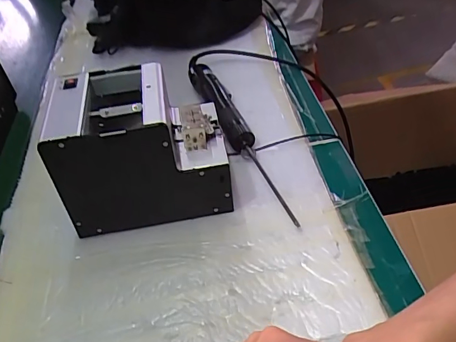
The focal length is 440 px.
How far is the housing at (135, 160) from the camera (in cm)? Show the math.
Edge pixels: (43, 162), (221, 131)
True span parallel to the image plane ≈ 20.9 cm
Apparent span = √((221 - 43)² + (162 - 131)²) = 181 px
Depth = focal length × true span / apparent span = 440 × 20.9 / 181 = 50.8 cm
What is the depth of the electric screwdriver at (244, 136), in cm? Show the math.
Edge pixels: (195, 64), (298, 228)
True span parallel to the image plane ≈ 26.5 cm
Apparent span = √((298 - 195)² + (228 - 64)²) = 194 px
Depth = focal length × true span / apparent span = 440 × 26.5 / 194 = 60.1 cm
